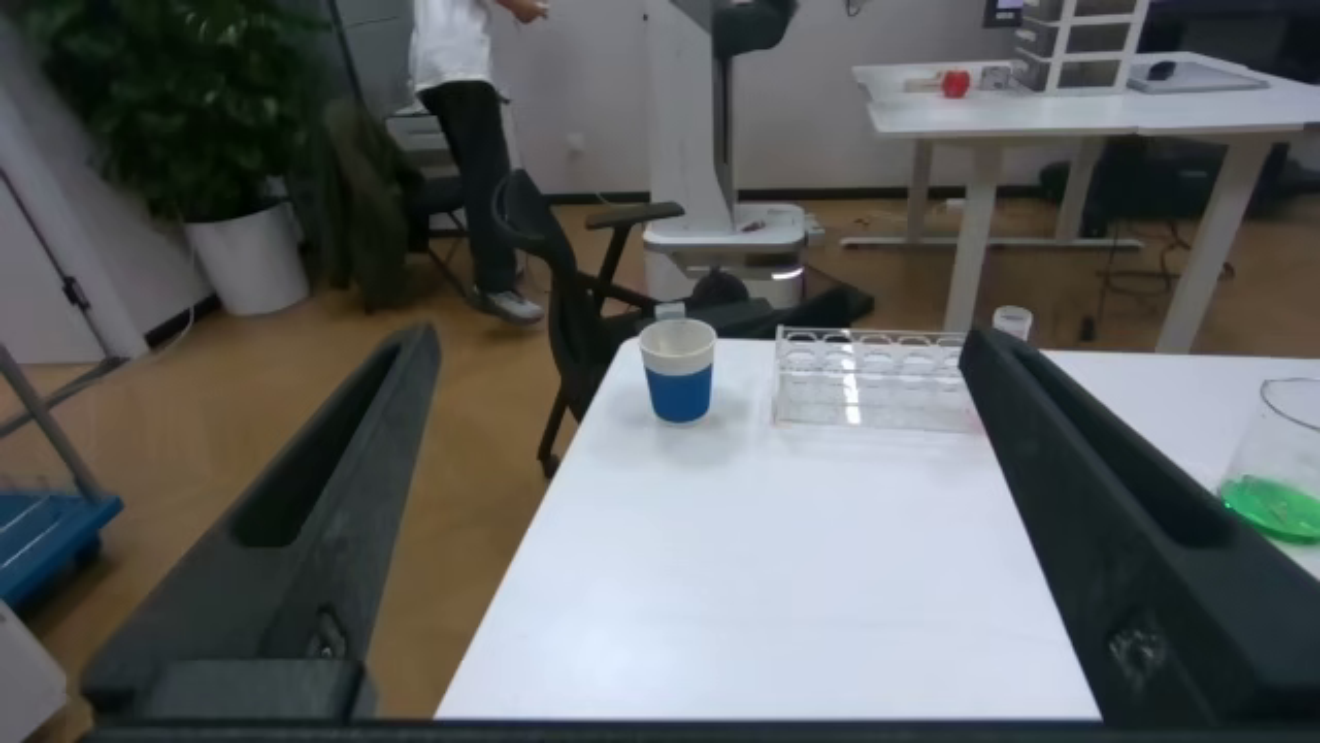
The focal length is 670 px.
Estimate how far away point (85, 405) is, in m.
2.24
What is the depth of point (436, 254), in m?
3.08
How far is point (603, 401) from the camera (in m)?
0.74
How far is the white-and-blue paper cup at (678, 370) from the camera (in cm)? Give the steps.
Real span ≈ 10.4 cm
Endpoints: (678, 320), (678, 422)
Apparent span = 422 - 320 = 102 px
Depth = focal length · real span / apparent span = 670 · 10.4 / 102 = 68.3 cm
